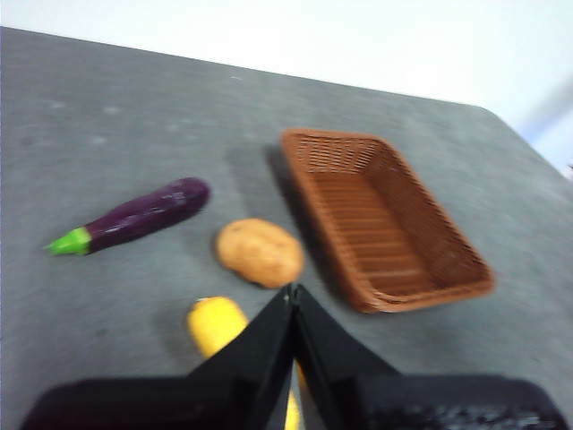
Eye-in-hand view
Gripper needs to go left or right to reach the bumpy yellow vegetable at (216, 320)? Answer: left
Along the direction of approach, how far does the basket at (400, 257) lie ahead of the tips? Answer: 37.2 cm
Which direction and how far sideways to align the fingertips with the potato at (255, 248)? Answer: left by 3.7 cm
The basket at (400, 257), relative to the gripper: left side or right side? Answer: right
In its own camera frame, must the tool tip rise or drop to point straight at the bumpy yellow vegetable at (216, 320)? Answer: down
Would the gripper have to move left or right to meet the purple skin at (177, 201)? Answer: left
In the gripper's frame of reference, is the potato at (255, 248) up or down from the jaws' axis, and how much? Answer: down by 9.8 cm
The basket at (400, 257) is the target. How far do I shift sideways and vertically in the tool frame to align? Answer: right by 14.3 cm, down by 17.0 cm
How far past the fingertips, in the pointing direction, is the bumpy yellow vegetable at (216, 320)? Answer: 17.2 cm
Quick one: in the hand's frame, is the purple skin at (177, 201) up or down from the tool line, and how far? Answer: down by 6.4 cm
